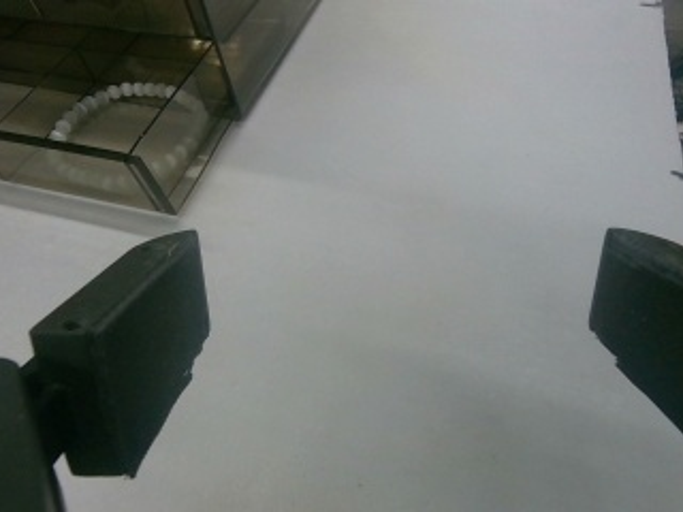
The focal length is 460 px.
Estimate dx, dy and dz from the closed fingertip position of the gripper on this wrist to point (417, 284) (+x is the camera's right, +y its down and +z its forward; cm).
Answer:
(1.0, 0.1, 4.1)

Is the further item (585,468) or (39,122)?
(39,122)

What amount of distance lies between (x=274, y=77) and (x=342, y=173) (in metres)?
0.072

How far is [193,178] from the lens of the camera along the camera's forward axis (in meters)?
0.185

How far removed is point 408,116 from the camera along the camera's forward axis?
19.9 cm

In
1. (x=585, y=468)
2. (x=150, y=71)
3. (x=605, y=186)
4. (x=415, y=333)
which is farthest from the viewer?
(x=150, y=71)

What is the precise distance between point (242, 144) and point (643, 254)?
15.9 cm

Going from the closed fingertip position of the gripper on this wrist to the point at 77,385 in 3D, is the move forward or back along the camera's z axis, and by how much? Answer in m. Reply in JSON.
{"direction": "back", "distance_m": 0.046}

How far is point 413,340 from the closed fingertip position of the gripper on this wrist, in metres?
0.036

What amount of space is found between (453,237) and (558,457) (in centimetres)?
7.6

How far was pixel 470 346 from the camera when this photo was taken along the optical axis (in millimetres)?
140

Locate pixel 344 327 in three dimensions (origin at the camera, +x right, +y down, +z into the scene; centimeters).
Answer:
(0.1, 2.3, 14.7)

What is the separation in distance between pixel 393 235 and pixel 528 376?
0.211 ft

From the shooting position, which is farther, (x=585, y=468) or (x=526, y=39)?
(x=526, y=39)

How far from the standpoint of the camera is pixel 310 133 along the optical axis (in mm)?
198

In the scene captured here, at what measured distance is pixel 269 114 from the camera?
207 millimetres

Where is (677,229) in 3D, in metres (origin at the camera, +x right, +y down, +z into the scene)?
(0.118, -0.009, 0.155)

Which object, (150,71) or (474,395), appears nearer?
(474,395)

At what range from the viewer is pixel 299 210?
0.175 metres

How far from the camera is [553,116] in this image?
192mm

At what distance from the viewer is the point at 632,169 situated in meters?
0.172

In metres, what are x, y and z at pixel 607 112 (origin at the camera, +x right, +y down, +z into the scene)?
(0.113, -0.061, 0.190)

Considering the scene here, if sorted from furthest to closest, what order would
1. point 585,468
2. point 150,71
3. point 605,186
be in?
point 150,71 → point 605,186 → point 585,468

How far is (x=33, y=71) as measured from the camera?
0.234 m

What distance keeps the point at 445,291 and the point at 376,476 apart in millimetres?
60

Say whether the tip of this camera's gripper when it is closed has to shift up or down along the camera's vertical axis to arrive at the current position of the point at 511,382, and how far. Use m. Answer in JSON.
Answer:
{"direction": "down", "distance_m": 0.028}

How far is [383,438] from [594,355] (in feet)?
0.222
